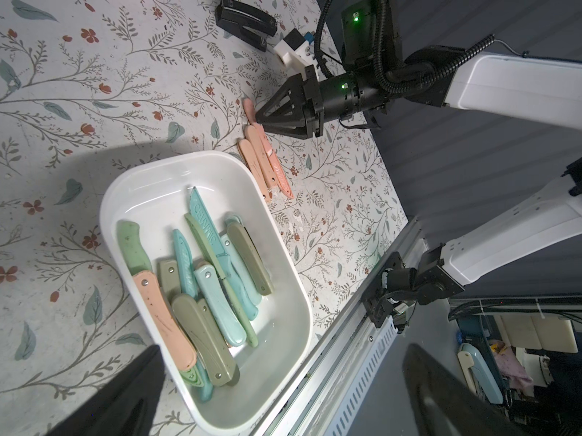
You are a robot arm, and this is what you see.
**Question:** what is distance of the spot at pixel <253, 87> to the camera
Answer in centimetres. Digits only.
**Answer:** 42.8

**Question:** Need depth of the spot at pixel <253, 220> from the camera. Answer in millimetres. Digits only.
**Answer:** 317

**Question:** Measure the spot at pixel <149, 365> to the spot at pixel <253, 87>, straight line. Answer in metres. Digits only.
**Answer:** 0.434

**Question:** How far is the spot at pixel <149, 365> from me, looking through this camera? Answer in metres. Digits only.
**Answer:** 0.083

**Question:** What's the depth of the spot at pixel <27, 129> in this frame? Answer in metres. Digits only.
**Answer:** 0.214

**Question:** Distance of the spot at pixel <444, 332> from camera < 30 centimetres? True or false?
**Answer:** false

